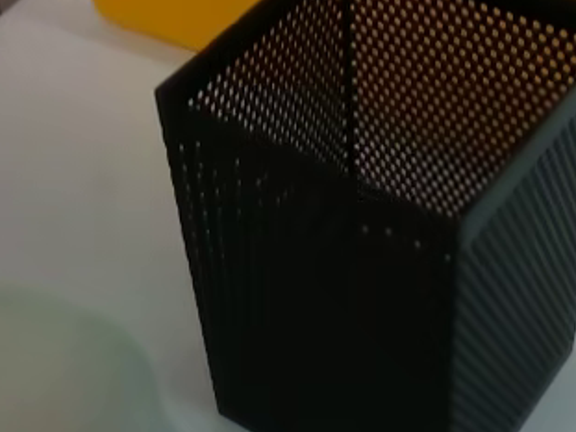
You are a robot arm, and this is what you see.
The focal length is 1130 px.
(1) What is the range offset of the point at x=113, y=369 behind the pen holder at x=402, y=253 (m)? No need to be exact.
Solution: about 0.05 metres
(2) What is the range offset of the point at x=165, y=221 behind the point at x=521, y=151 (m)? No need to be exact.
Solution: about 0.15 metres
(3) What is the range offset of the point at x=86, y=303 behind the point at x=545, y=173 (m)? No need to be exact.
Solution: about 0.11 metres
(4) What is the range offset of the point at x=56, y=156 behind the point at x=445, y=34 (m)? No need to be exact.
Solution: about 0.12 metres
